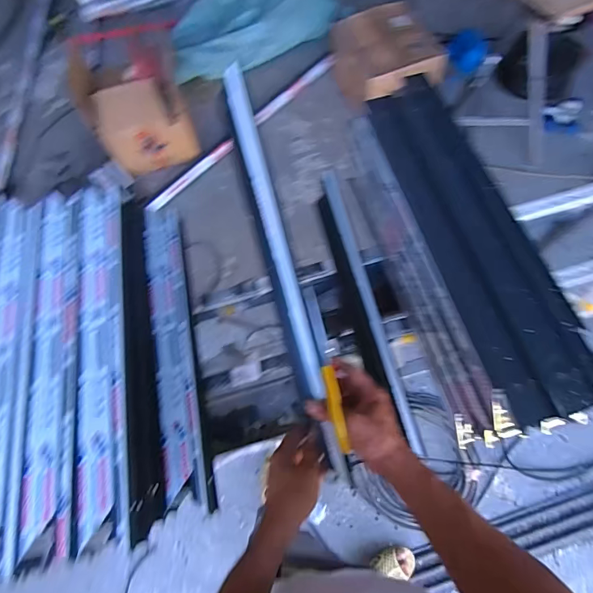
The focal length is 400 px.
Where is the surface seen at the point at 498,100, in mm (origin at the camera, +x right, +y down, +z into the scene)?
(869, -842, 1740)

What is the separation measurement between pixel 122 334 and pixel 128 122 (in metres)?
1.451

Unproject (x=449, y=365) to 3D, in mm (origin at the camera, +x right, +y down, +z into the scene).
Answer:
(229, 104, 605)

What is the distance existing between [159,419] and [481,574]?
19.42 inches

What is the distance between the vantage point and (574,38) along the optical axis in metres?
1.748

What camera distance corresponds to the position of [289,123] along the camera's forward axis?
1.981 meters

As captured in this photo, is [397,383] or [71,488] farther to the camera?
[397,383]

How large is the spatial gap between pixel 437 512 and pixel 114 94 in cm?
179.4

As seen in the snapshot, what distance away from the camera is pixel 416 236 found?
62.4 centimetres

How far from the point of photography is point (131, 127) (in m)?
1.750

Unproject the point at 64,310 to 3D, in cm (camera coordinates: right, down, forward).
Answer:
(-36.2, 2.2, 63.2)

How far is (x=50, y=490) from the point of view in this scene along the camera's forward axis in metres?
0.526

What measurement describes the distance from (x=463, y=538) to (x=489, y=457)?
3.364 feet

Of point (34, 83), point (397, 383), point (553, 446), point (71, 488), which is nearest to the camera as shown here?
point (71, 488)

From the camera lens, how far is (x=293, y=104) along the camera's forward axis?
80.51 inches

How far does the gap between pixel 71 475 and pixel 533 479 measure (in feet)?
4.300

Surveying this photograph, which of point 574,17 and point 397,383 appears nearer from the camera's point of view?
point 397,383

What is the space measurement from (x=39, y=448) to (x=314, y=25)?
88.72 inches

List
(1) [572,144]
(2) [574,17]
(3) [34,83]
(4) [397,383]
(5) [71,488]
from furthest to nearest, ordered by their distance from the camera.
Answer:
1. (3) [34,83]
2. (1) [572,144]
3. (2) [574,17]
4. (4) [397,383]
5. (5) [71,488]

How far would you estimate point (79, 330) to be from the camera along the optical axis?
61.8 centimetres

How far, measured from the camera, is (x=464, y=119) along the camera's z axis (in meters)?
1.801

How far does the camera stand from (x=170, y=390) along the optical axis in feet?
2.238

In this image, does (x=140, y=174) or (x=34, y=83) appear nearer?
(x=140, y=174)
